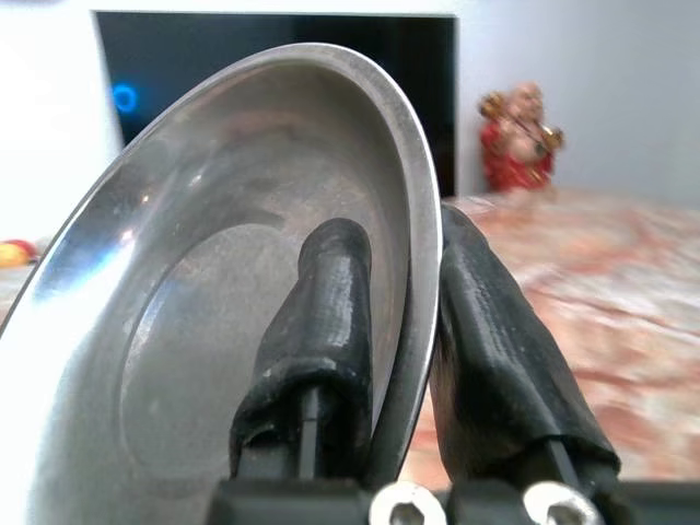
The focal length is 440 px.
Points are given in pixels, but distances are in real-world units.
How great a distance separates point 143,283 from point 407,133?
14.8 centimetres

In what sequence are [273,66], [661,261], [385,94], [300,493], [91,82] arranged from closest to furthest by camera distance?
[300,493] < [385,94] < [273,66] < [661,261] < [91,82]

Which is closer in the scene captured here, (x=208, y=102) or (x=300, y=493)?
(x=300, y=493)

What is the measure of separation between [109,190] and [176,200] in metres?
0.029

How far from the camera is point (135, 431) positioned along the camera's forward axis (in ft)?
0.514

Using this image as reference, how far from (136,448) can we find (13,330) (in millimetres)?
77

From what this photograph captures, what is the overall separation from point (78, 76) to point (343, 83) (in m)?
0.944

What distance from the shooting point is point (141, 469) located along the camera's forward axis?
0.147 metres

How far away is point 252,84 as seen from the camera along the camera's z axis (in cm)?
16.0

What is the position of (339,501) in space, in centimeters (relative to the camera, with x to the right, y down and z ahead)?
(-0.1, 3.0, 5.4)

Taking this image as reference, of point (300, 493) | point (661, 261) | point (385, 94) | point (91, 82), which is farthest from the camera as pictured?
point (91, 82)

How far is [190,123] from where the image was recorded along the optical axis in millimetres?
182

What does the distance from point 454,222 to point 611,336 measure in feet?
1.414

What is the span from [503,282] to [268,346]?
0.038m

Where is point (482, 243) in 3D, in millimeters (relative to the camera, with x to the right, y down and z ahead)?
(24, -3, 81)

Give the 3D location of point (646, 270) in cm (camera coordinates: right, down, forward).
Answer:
(39.5, 1.8, 58.5)

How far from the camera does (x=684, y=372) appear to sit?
373 millimetres

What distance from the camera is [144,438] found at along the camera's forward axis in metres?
0.152

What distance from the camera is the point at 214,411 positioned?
13.6 centimetres

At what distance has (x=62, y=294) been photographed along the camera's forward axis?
0.627 ft

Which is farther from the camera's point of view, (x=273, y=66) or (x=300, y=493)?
(x=273, y=66)

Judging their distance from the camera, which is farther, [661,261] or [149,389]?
[661,261]

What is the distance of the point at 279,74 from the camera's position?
0.489 ft
